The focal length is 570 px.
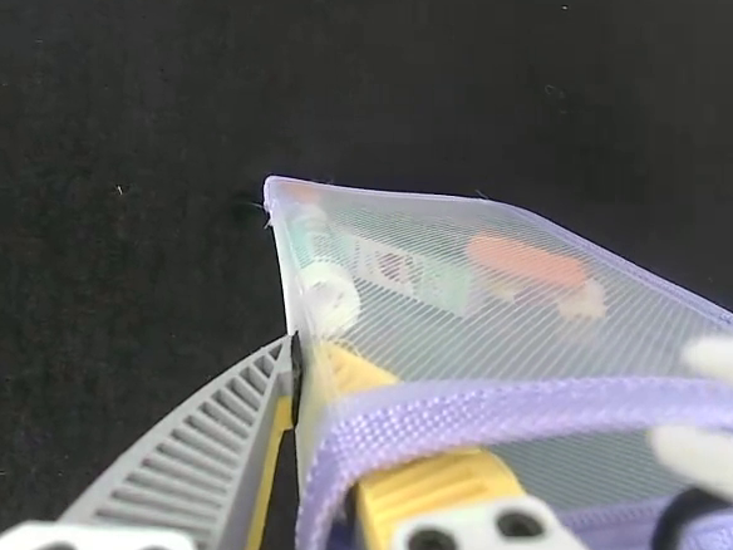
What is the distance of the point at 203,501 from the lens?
8.4 centimetres

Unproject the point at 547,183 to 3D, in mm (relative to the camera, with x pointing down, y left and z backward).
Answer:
(-45, -89, -280)

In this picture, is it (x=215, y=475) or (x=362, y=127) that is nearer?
(x=215, y=475)

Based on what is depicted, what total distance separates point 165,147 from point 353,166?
0.083 meters

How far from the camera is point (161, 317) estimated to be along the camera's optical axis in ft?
0.832

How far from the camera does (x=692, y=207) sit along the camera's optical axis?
29.5 centimetres

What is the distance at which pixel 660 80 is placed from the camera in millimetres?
285

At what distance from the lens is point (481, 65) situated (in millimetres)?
268

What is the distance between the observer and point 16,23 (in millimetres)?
232

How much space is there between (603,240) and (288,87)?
0.562 ft

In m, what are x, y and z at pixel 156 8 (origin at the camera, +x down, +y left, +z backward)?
(-0.114, 0.090, -0.241)

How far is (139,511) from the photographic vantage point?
80 mm

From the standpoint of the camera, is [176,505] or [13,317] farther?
[13,317]

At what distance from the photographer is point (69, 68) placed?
0.237 meters

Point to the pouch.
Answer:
[500,314]

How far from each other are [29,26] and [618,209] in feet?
0.921

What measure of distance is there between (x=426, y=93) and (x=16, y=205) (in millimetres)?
185

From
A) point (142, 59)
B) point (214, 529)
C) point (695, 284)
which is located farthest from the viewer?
point (695, 284)
